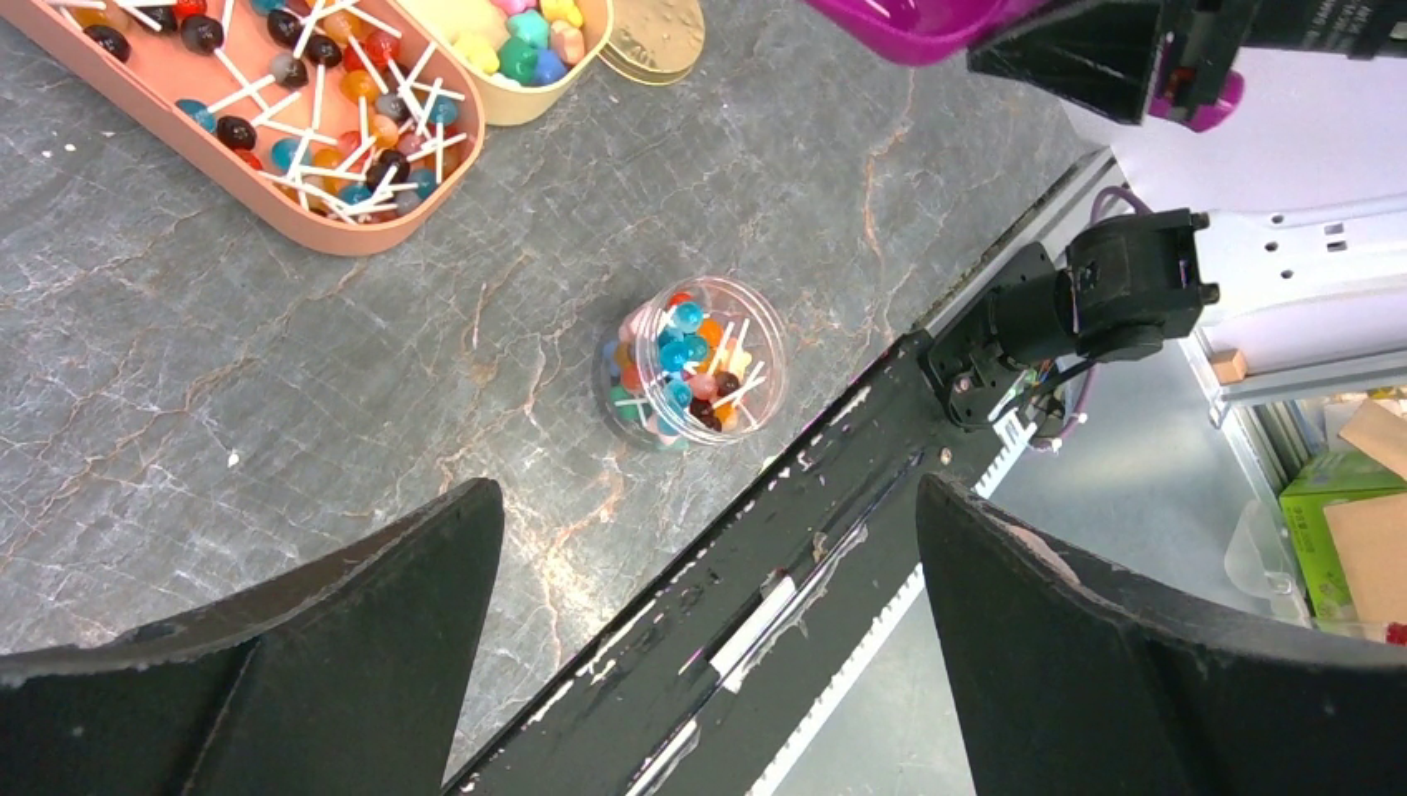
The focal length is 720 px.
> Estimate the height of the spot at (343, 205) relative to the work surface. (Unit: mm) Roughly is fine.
22
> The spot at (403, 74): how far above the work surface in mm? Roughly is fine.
23
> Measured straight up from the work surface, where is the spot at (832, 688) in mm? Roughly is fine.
0
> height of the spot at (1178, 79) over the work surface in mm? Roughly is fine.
231
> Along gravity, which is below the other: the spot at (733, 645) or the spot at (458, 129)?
spot at (733, 645)
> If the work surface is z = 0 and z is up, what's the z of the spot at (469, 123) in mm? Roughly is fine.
37
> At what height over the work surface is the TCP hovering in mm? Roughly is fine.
211
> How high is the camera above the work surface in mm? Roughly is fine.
339
